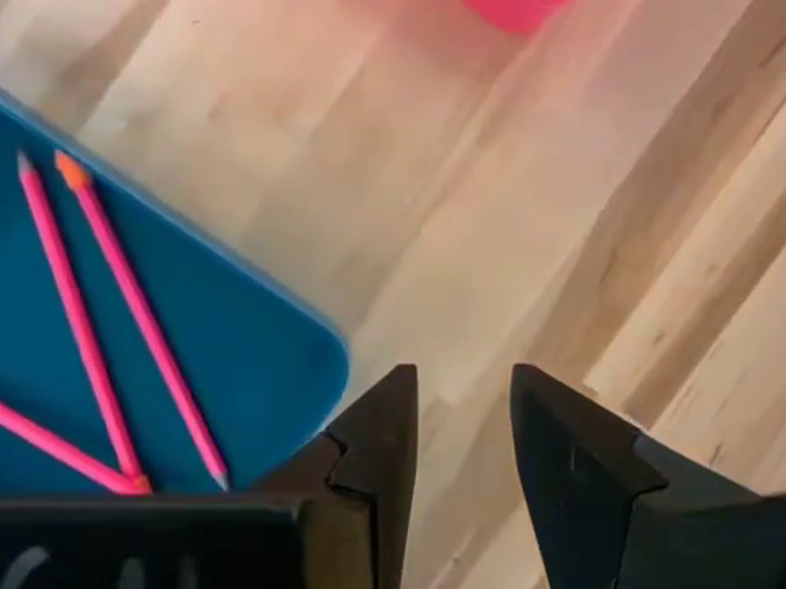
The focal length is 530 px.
> What is the lateral distance, with direction, from the gripper tips to the dark blue bin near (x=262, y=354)?
1: left: 9 centimeters
2: right: 9 centimeters
1
> I need to center on the pink stick near (x=90, y=357). Shift left or right?
1: right
2: left
2
> In gripper-forward terms, how far away is the pink stick near (x=90, y=357) from the tips?
1: 8 centimeters
2: 13 centimeters
2
